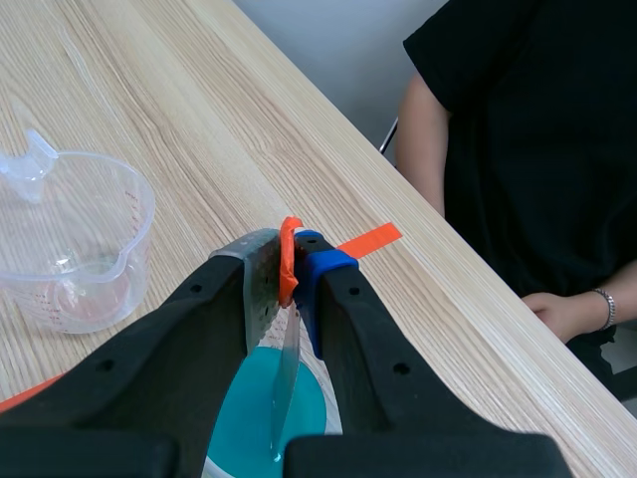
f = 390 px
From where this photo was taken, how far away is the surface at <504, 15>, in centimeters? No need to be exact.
50 centimeters
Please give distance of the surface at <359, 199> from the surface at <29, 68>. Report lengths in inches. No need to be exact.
14 inches
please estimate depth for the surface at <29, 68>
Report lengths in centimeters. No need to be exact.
39 centimeters
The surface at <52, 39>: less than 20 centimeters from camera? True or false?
false
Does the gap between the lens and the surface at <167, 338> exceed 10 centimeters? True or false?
false
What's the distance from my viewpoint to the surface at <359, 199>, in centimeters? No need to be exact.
41 centimeters
